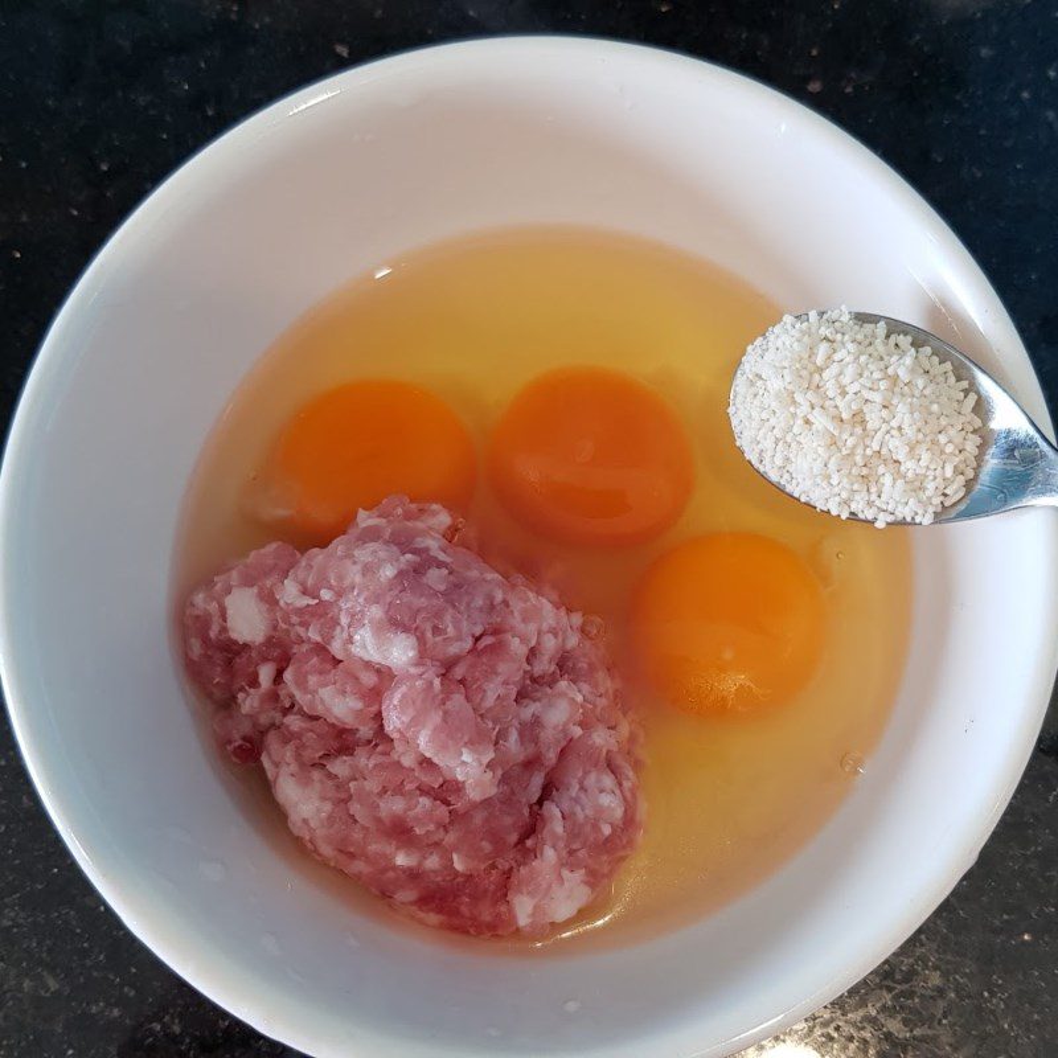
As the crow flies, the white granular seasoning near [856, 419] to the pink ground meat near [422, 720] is 8.8 cm.
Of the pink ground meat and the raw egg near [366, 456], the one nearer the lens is the pink ground meat.
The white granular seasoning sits 25.9 cm from the camera.
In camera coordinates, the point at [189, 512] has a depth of 28.8 cm.
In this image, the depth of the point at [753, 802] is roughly 29.1 cm.
